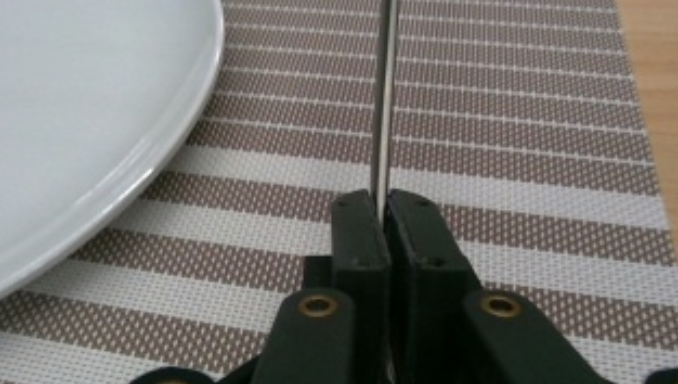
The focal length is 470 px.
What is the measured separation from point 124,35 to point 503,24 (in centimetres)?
14.7

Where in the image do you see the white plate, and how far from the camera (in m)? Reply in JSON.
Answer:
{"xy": [11, 107], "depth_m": 0.165}

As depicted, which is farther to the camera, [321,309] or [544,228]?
[544,228]

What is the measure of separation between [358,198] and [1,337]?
100 millimetres

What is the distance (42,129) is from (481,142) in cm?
14.6

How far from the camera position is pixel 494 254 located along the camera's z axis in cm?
12.7

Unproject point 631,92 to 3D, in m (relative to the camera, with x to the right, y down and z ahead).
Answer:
(0.099, -0.034, 0.159)

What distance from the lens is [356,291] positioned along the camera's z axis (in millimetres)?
77

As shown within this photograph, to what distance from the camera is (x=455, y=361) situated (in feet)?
0.252

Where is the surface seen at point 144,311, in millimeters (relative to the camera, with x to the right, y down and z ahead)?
(-51, 31, 123)

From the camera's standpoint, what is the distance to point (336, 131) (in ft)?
0.510

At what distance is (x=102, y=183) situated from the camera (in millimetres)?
127

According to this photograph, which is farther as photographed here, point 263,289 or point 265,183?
point 265,183

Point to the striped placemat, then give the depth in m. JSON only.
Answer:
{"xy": [531, 107], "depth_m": 0.157}

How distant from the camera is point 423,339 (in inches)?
3.03

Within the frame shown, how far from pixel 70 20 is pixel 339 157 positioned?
13.0 cm

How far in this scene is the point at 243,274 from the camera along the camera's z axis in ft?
0.418

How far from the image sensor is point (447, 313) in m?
0.076

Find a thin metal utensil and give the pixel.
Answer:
(384, 74)

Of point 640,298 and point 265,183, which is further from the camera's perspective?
point 265,183
